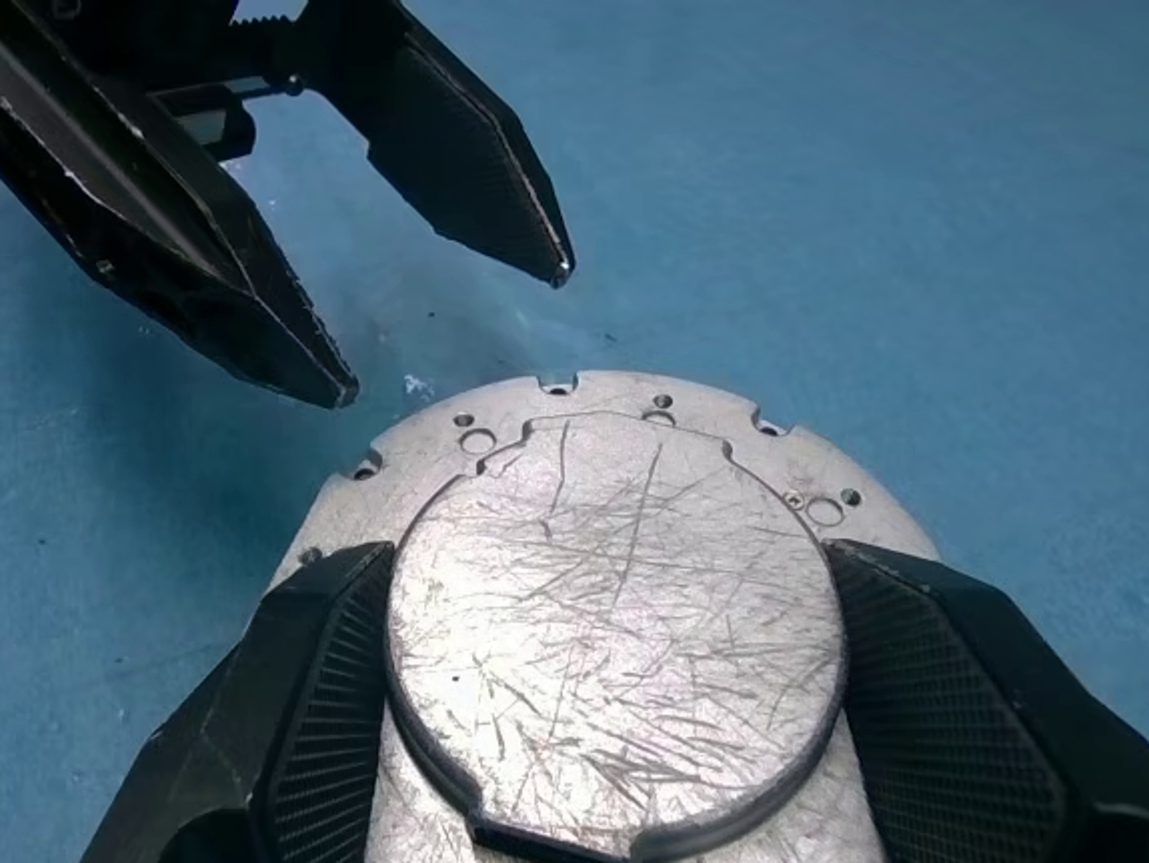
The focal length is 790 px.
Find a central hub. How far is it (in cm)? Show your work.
Location: (617, 659)
Edges: (480, 469), (749, 828)
Size in the image = sqrt((749 - 480)**2 + (828 - 469)**2) = 449 px
Actual size ~ 5.6 cm
Distance from the camera = focal length * actual size / size in the image = 790 * 5.6 / 449 = 9.9 cm
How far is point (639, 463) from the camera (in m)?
0.111
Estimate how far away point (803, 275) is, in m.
0.218
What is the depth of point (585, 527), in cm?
10.4
